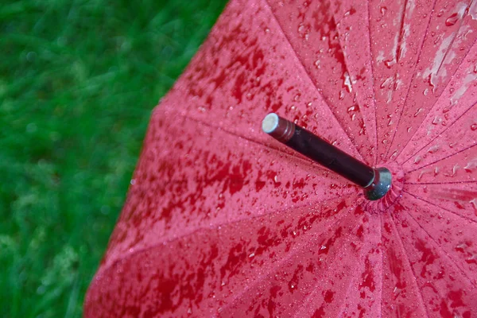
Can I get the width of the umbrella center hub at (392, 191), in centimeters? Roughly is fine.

4 centimeters

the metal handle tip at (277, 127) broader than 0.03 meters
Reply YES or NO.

NO

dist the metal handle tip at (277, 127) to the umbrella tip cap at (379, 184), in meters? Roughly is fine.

0.13 meters

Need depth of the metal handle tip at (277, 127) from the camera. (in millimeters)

623 millimeters

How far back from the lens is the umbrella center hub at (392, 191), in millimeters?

712 millimeters

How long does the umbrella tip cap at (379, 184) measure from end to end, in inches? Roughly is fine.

1 inch

